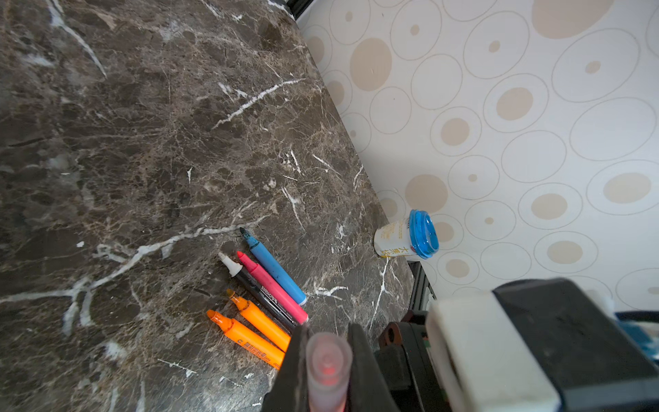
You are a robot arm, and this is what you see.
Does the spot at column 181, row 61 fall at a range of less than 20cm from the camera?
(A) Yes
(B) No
(B)
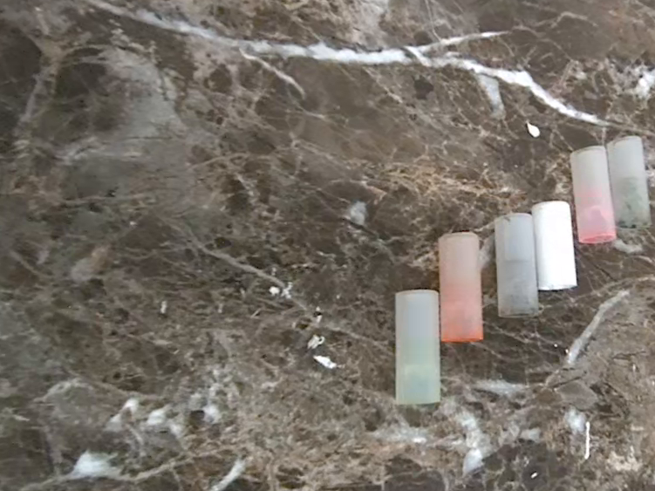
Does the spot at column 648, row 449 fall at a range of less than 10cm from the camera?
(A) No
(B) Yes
(A)
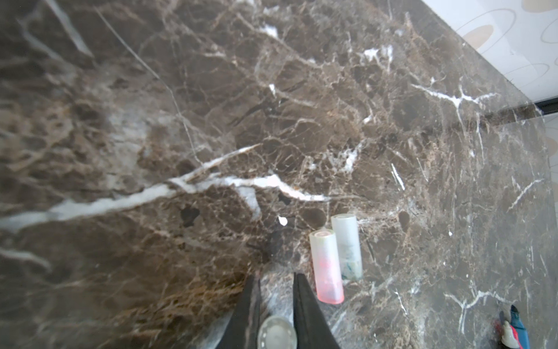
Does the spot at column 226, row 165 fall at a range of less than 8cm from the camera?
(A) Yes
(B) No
(B)
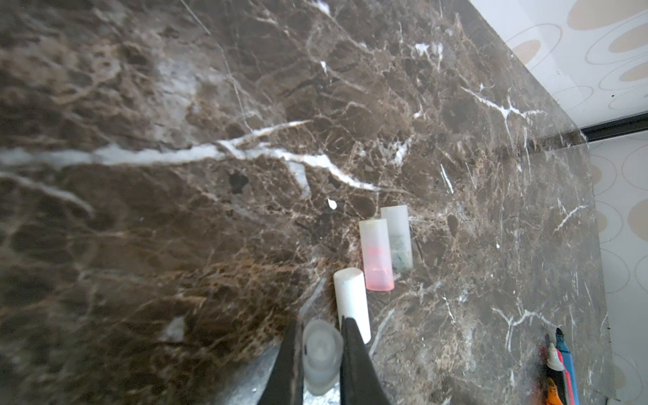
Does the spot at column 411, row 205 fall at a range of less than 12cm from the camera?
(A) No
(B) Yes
(A)
